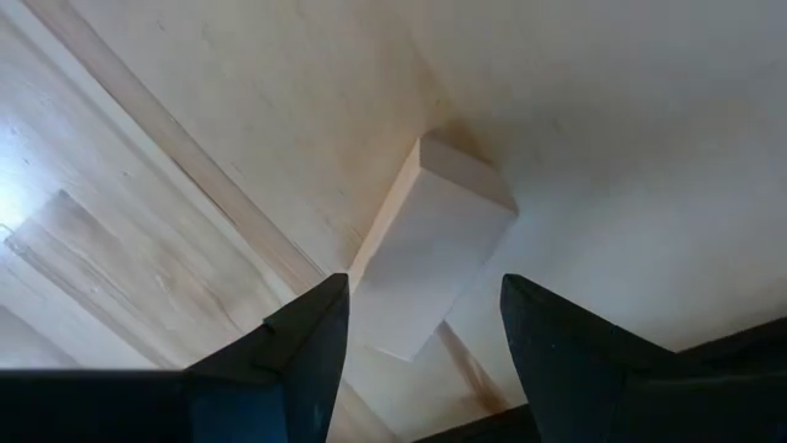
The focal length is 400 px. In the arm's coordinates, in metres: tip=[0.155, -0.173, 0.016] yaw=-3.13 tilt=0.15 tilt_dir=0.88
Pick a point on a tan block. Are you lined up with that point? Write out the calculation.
Tan block: pixel (429, 266)
Going straight down, the gripper lands at: (434, 273)
Gap right in the picture ~ -0.001 m
Gap up in the picture ~ 0.002 m
Picture right, in the arm's axes = (cos(yaw), sin(yaw)) = (cos(-3.13), sin(-3.13)) = (-1.000, -0.012)
Picture up, in the arm's axes = (-sin(yaw), cos(yaw)) = (0.012, -1.000)
Move = gap right * picture right + gap up * picture up = -0.001 * (-1.000, -0.012) + 0.002 * (0.012, -1.000) = (0.001, -0.002) m
New position = tip + move = (0.155, -0.173) + (0.001, -0.002) = (0.156, -0.175) m
Distance to move = sqrt(0.001**2 + (-0.002)**2) = 0.002 m
Lined up (within 0.02 m)? 0.002 < 0.02, so yes
